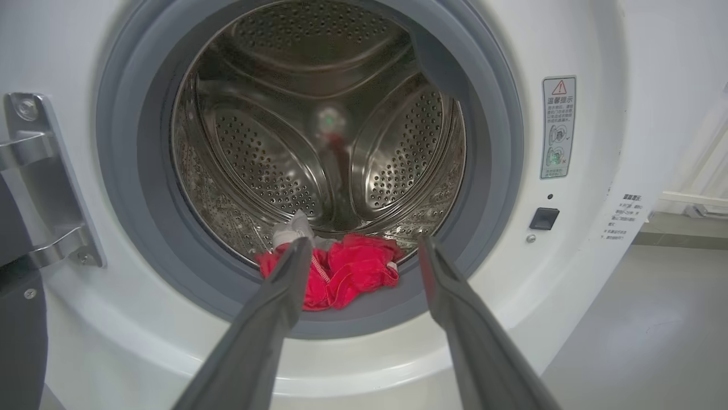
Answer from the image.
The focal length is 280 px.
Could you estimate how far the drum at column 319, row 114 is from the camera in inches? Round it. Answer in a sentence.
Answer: From where the picture was taken, the drum at column 319, row 114 is about 20 inches away.
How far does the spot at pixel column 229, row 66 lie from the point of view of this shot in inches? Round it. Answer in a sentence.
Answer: Seen from the camera, the spot at pixel column 229, row 66 lies at a depth of 17 inches.
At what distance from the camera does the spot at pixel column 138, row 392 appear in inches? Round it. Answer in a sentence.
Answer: The distance between the lens and the spot at pixel column 138, row 392 is 11 inches.
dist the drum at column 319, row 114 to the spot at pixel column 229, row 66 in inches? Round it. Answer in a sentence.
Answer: The segment joining the drum at column 319, row 114 and the spot at pixel column 229, row 66 has a length of 6 inches.
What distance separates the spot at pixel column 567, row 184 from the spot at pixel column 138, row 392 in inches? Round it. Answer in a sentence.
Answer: The distance of the spot at pixel column 567, row 184 from the spot at pixel column 138, row 392 is about 18 inches.
